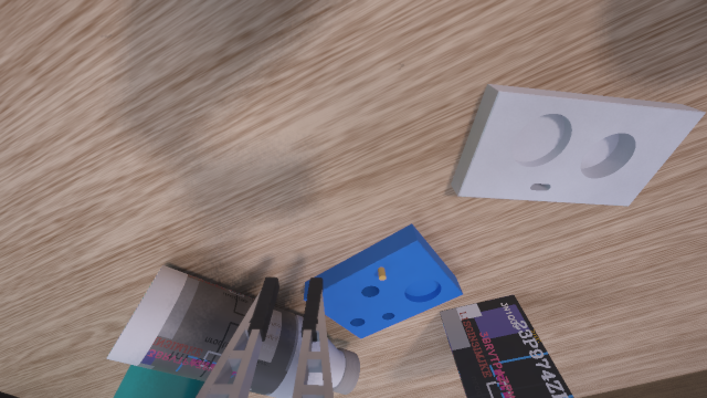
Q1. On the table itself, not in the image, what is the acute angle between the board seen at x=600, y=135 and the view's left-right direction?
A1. 6°.

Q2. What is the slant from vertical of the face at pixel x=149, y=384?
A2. 0°.

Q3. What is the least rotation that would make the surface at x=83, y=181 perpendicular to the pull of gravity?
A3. 0°.

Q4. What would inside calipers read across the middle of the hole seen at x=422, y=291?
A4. 1 in.

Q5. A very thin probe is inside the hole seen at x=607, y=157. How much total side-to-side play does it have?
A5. 1 in.

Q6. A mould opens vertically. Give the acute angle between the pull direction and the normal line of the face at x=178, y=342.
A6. 40°.

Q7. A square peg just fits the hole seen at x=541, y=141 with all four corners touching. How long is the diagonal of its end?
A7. 1 in.

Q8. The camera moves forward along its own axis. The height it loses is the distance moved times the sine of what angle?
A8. 54°.

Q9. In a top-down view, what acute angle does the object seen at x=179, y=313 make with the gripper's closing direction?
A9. 38°.

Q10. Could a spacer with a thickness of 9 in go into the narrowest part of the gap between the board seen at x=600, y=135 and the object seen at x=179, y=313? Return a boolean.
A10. False

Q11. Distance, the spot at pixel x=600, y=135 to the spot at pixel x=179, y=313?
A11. 9 in.

